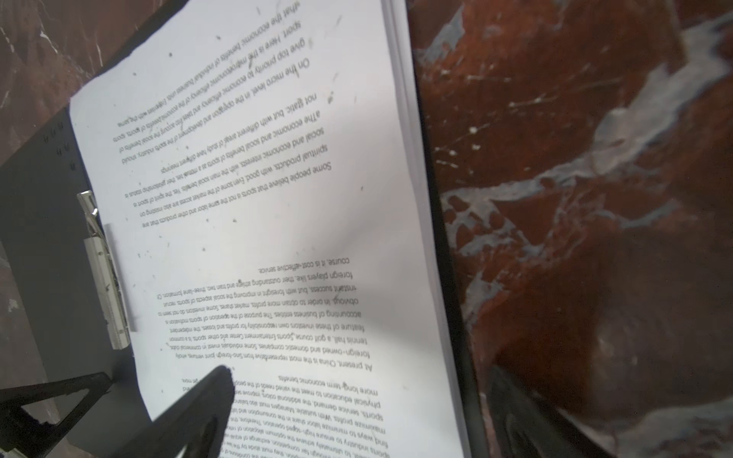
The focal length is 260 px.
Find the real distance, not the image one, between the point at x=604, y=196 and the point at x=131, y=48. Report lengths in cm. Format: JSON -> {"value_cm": 23.6}
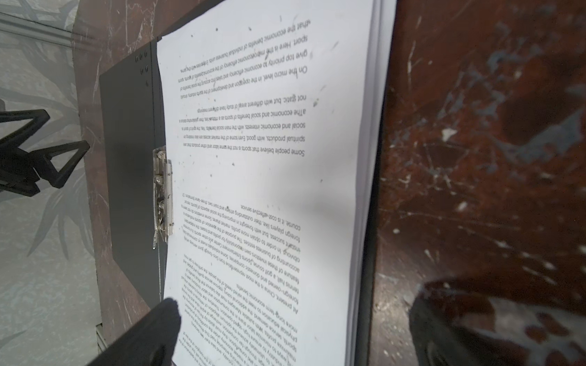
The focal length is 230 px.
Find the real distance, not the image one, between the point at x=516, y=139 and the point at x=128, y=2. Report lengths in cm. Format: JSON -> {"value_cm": 40.2}
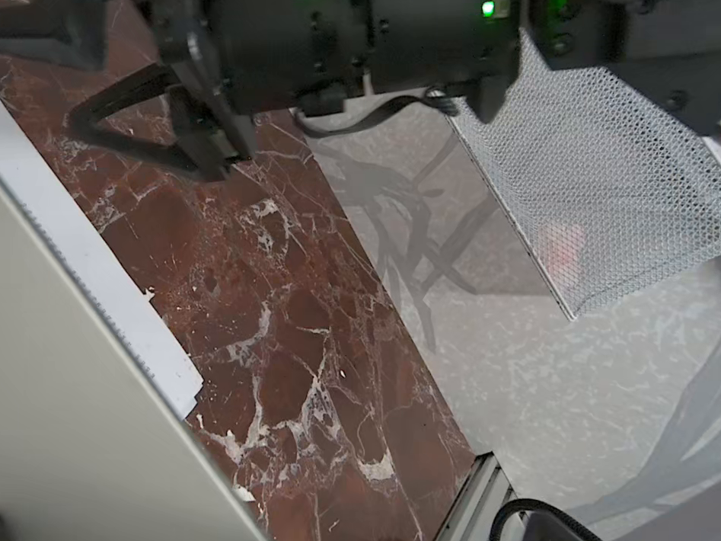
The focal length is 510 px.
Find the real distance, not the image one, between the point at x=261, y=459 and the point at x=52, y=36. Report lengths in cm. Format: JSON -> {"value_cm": 34.2}
